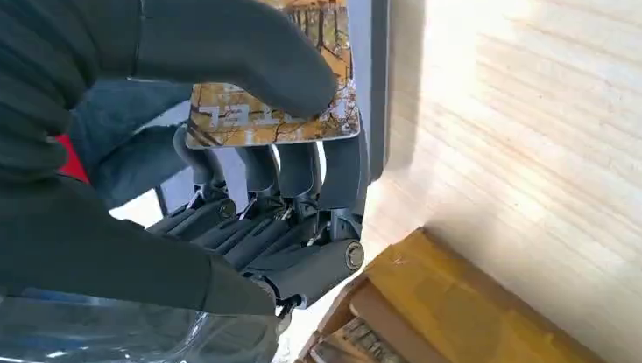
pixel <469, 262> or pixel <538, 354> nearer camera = pixel <538, 354>
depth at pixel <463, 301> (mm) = 199
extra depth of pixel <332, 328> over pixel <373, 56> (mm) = 28
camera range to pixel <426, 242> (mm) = 225
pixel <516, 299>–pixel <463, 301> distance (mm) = 31
